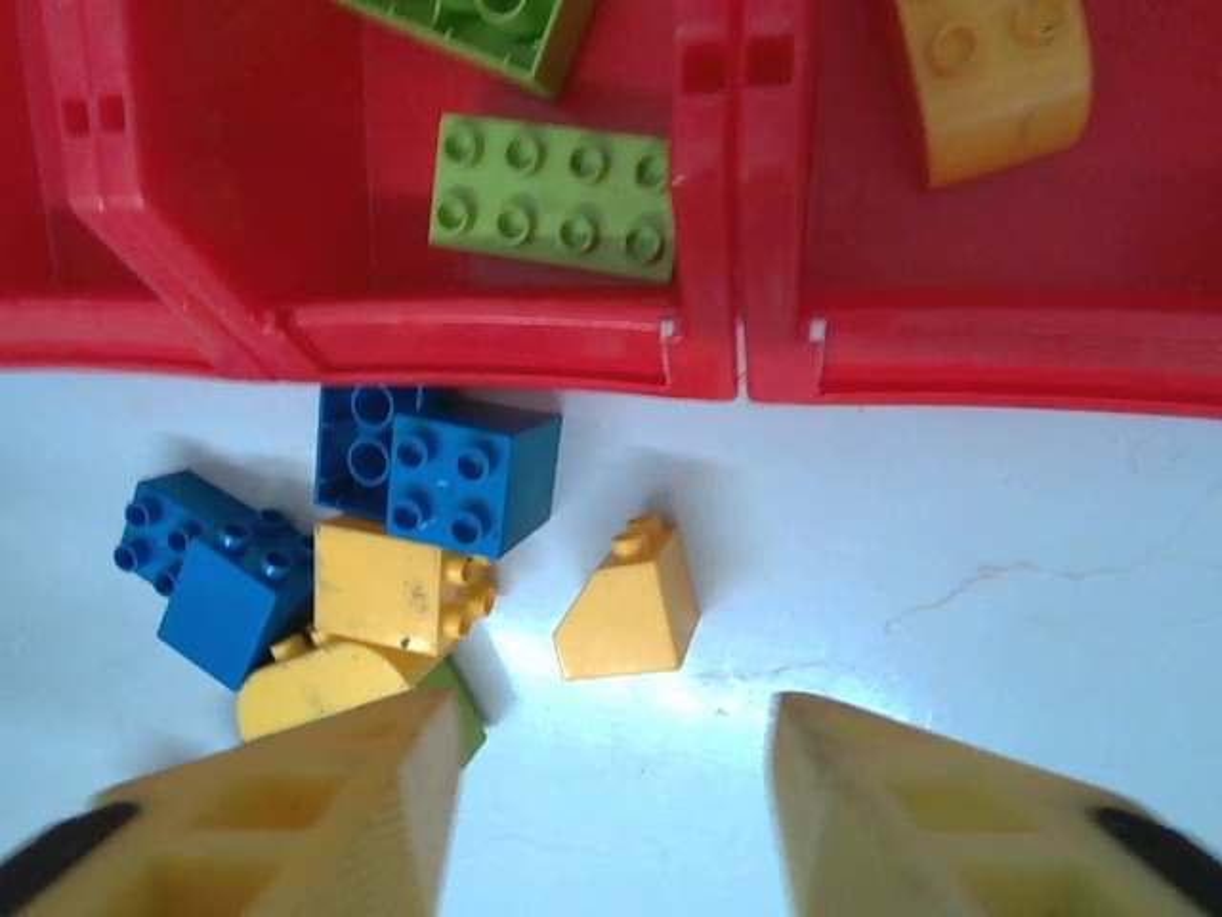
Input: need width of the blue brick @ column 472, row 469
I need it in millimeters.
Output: 45
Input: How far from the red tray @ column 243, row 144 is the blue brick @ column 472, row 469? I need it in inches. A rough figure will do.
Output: 3
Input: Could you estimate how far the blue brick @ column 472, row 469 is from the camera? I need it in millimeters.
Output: 183
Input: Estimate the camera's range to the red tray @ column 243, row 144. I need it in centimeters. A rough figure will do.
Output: 17
